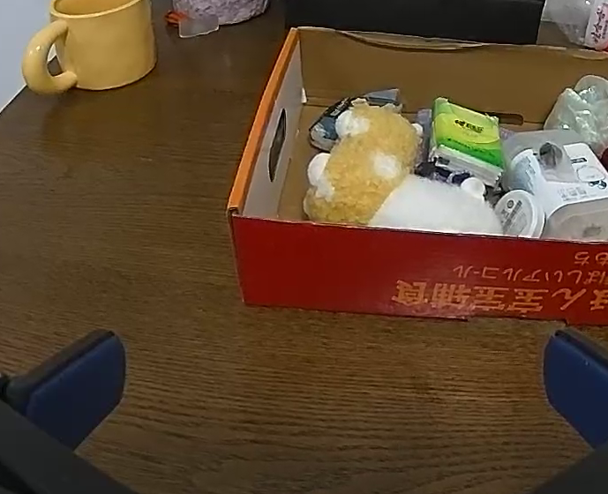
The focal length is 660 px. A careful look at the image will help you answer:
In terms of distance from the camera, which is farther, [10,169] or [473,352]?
[10,169]

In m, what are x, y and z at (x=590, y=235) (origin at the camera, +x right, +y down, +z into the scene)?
(0.187, -0.005, 0.403)

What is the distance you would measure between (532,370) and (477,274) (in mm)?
65

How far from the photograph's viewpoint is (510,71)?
0.50 meters

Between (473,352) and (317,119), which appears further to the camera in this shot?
(317,119)

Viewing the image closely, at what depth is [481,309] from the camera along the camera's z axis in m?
0.37

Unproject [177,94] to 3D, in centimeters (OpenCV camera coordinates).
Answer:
(-11.4, -13.5, 57.3)

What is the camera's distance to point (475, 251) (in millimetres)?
332

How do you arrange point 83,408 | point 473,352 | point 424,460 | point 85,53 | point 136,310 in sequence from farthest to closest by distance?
point 85,53 → point 136,310 → point 473,352 → point 424,460 → point 83,408

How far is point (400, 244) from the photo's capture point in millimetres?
334

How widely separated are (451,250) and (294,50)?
9.14 inches

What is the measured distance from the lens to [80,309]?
39.0 centimetres

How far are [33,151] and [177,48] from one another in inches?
7.92

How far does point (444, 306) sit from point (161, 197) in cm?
21.8

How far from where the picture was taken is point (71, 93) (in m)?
0.58

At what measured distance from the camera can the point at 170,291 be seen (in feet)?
1.32

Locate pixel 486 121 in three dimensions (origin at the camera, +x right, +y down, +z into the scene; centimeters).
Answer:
(13.2, -9.0, 45.7)

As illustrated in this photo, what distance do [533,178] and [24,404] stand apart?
368 millimetres

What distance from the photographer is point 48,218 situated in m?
0.45

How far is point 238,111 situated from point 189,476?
13.01 inches

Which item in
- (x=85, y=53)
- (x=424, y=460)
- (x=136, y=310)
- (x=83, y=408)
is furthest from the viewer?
(x=85, y=53)

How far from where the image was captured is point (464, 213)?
0.38m

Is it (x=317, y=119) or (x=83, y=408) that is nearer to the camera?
(x=83, y=408)
